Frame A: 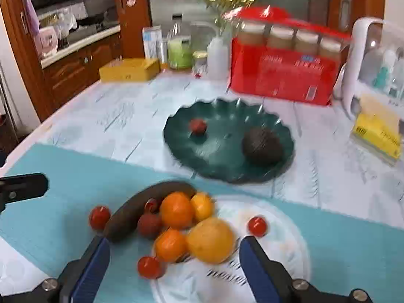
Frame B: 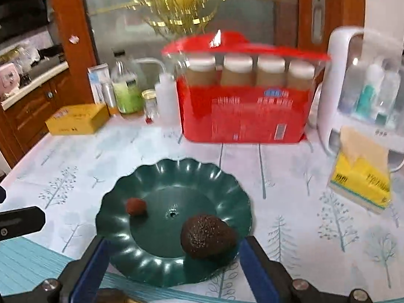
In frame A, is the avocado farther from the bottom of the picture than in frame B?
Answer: yes
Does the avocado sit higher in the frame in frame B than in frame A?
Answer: no
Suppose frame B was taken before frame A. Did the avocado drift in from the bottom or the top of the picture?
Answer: the bottom
